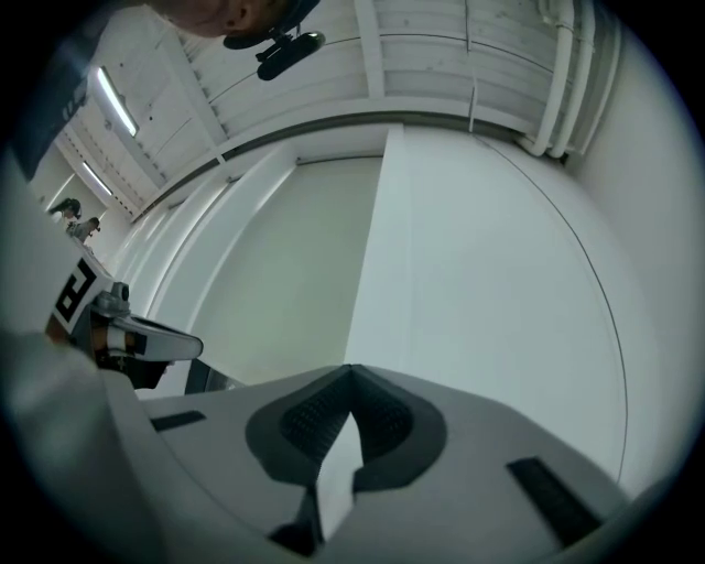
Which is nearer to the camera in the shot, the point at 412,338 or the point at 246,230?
the point at 412,338

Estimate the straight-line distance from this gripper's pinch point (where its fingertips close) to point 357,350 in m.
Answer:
0.17

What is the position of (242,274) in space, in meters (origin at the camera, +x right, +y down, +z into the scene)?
(-0.544, -0.044, 0.716)

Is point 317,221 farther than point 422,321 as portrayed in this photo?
Yes

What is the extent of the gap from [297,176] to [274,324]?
42.23 inches

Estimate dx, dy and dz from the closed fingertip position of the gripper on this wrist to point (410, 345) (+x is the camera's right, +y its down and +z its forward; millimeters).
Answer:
(99, 49, 152)

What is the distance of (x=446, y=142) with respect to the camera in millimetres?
673

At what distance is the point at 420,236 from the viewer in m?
0.36

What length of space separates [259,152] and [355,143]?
0.91 meters

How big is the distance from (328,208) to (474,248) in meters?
0.72

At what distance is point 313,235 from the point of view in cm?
75.1

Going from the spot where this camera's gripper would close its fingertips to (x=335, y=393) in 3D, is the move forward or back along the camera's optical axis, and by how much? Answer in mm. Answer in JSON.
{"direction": "back", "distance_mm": 22}

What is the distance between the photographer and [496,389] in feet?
0.64

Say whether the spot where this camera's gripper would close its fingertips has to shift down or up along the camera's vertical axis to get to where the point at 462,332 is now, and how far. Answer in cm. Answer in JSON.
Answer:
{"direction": "down", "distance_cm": 3.1}

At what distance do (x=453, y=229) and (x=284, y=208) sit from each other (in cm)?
90.6

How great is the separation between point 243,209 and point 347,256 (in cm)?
70.2

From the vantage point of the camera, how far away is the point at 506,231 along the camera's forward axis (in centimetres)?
34.1

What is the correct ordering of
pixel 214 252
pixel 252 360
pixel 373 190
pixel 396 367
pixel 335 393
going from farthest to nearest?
pixel 373 190
pixel 214 252
pixel 252 360
pixel 396 367
pixel 335 393

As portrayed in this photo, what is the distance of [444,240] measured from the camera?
351mm

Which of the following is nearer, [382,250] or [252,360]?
[382,250]

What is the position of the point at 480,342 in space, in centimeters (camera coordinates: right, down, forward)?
(21.7, 10.0, 23.8)

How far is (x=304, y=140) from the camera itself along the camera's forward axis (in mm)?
1056

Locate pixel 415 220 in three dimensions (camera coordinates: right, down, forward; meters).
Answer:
(0.155, -0.161, 0.393)

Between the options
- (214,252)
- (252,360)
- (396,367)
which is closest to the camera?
(396,367)

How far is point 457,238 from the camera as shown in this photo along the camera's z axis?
0.35 m

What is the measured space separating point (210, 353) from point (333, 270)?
2.152ft

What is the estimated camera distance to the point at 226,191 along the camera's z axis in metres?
1.30
